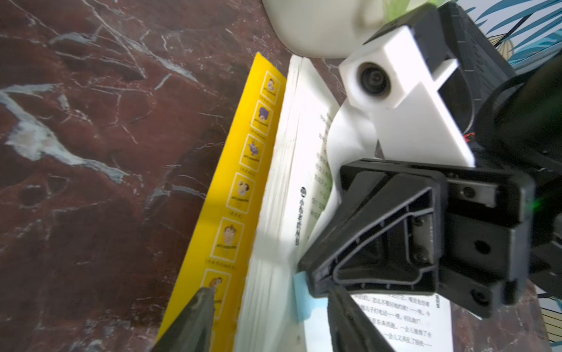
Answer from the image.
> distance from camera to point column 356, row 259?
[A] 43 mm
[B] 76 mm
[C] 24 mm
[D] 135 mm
[D]
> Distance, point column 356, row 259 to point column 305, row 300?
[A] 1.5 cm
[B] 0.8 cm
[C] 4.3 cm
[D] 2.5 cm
[C]
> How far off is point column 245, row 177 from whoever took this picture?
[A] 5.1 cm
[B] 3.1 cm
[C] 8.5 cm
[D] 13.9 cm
[D]
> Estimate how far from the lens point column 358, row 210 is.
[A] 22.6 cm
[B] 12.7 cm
[B]
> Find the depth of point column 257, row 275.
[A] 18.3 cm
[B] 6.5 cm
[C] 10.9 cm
[C]
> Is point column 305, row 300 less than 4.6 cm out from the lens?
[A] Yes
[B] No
[B]
